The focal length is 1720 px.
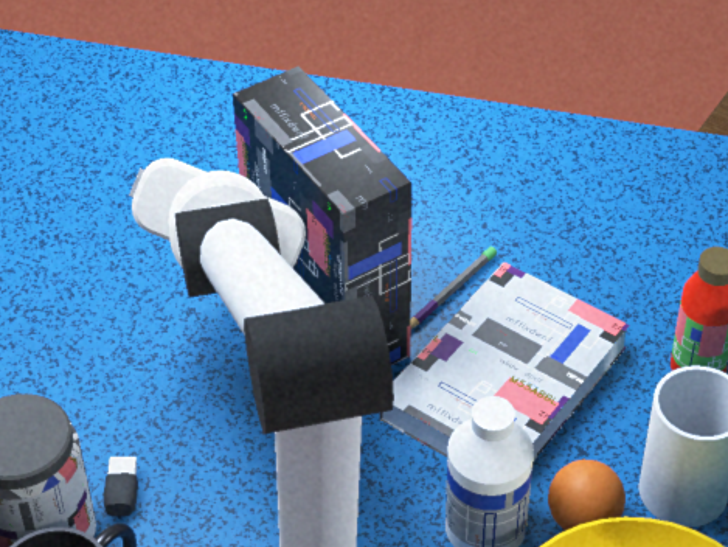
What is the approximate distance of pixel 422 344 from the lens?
4.687 ft

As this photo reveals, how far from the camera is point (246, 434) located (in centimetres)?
136.7

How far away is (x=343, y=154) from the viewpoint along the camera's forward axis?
1.296 metres

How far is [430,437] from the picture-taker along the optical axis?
1348 millimetres

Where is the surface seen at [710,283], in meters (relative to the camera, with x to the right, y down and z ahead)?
(0.266, 0.008, 1.317)

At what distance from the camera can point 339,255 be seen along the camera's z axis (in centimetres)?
129.3

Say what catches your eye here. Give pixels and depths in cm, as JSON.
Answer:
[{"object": "jar", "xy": [25, 470], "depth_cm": 119.7}, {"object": "book", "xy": [508, 359], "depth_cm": 137.9}, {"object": "bottle", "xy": [488, 482], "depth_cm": 121.4}, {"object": "box", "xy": [331, 196], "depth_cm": 126.5}]

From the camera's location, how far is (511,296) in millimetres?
1426

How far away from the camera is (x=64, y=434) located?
3.993 feet

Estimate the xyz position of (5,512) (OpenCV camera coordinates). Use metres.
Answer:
(-0.249, 0.166, 1.216)

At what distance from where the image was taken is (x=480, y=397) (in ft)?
4.439
